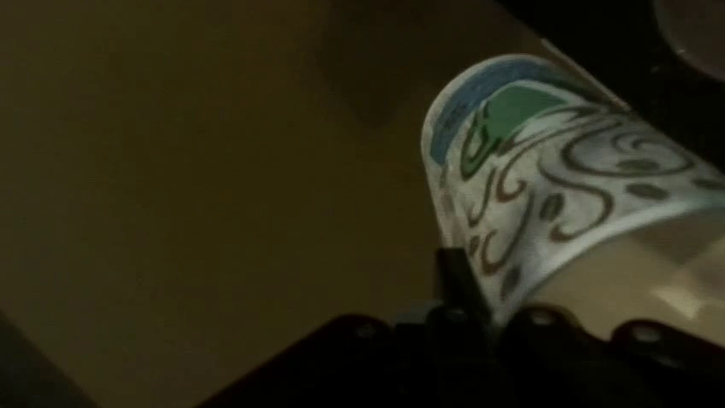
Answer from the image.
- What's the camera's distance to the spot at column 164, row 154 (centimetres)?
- 46.0 centimetres
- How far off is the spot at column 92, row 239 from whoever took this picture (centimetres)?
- 41.9 centimetres
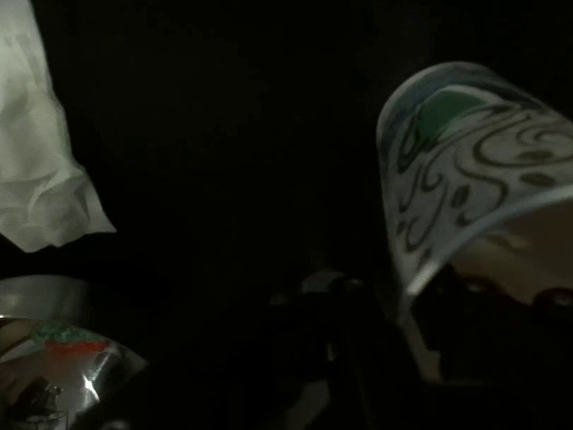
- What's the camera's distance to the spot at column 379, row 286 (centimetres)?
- 26.9 centimetres
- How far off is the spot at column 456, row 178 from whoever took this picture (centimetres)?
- 13.4 centimetres
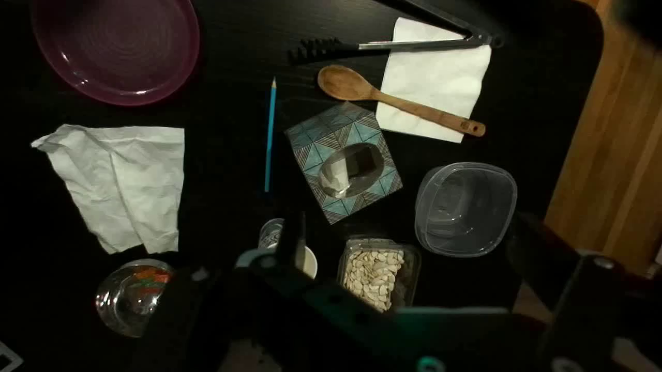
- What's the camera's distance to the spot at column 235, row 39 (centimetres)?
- 52.5 centimetres
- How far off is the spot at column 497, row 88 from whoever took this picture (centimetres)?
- 63.8 centimetres
